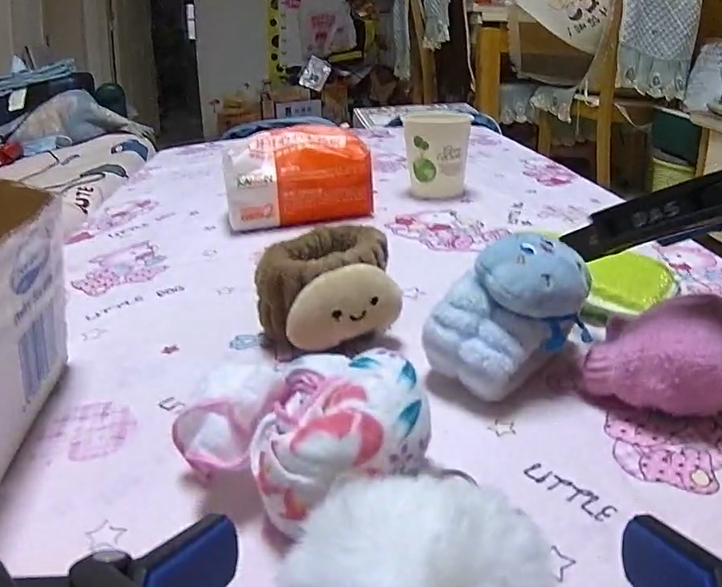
Estimate depth: the point at x=69, y=25. (in millimetres) Format: JSON
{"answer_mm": 2949}
closest to cam between the point at x=343, y=79 and the worktop at x=716, y=483? Format: JSON
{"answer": "worktop at x=716, y=483"}
how far apart the point at x=39, y=40 and the worktop at x=716, y=483
(in millimetres) Format: JSON
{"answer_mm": 3301}
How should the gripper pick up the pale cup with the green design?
Gently by its sides, without squeezing hard.
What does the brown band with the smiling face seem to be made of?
It seems to be made of soft, fluffy fabric.
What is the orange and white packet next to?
It is next to a pale cup with a green design on it.
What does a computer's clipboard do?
It temporarily holds something you have copied or cut so that you can paste it elsewhere.
